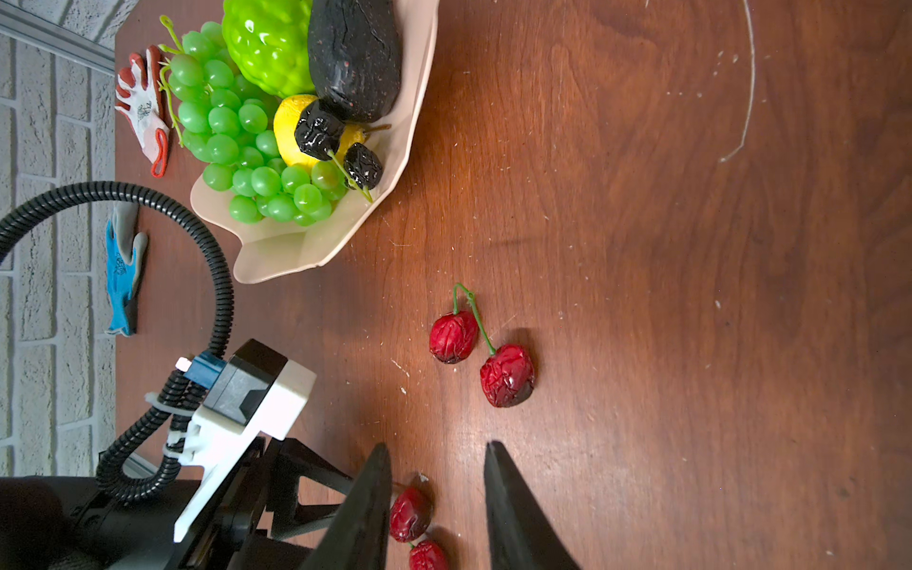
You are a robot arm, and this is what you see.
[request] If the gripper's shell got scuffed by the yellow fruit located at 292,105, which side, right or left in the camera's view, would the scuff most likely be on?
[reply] Left.
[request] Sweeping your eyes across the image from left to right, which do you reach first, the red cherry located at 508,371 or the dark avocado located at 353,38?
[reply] The dark avocado.
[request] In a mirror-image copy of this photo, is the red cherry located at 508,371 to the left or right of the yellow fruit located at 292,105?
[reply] Left.
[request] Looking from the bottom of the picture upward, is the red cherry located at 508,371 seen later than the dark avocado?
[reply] No.
